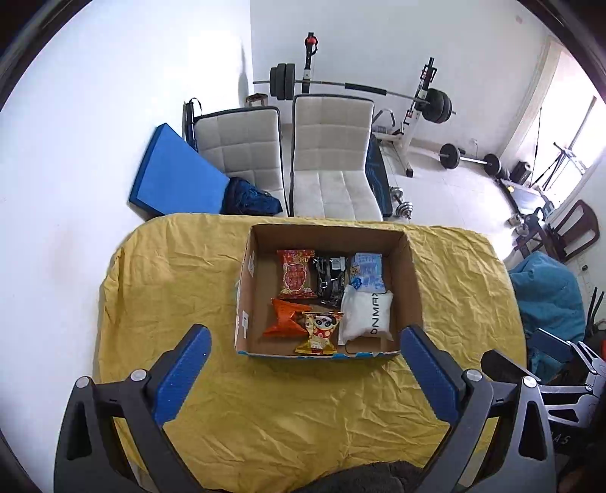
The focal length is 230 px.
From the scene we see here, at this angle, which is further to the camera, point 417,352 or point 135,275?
point 135,275

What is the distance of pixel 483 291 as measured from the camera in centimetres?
53.3

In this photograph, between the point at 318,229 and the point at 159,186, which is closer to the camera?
the point at 318,229

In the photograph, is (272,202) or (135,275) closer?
(135,275)

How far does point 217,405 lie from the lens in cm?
38.0

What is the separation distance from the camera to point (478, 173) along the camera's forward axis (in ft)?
6.936

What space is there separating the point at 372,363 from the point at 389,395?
0.084 m

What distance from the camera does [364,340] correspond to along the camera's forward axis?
47.3 centimetres

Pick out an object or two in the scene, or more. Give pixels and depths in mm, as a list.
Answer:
- yellow cloth [171, 273]: 518 mm

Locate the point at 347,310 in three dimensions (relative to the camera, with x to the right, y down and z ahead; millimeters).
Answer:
(89, 104, 460)

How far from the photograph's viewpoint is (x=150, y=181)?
22.04 inches

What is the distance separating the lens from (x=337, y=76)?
1.541 metres

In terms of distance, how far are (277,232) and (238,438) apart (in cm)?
44.8

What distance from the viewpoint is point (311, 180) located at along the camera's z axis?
1.158 m

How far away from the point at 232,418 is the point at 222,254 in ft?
1.259

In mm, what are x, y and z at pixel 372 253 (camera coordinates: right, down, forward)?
(158, -11, 525)

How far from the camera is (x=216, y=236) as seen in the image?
58.3 cm

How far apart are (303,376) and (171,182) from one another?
69.1cm
